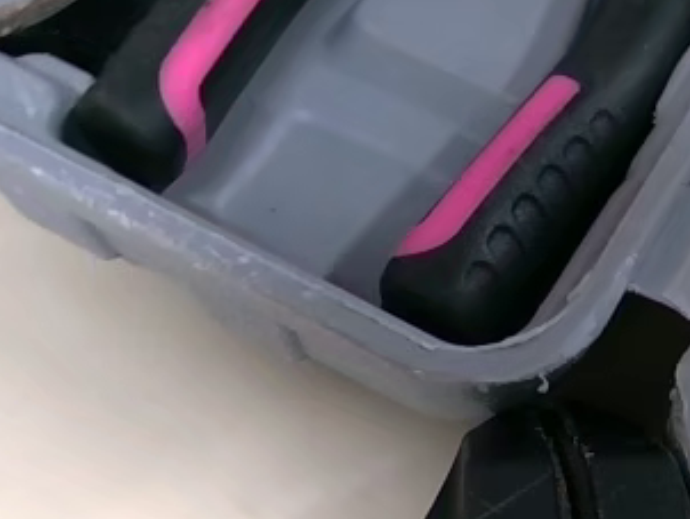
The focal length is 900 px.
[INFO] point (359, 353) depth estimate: 0.082 metres
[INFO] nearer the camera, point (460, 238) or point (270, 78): point (460, 238)
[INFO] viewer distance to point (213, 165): 0.107 metres
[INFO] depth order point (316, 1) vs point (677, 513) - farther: point (316, 1)
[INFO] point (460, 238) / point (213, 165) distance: 0.034 metres
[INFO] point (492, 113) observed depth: 0.108 metres
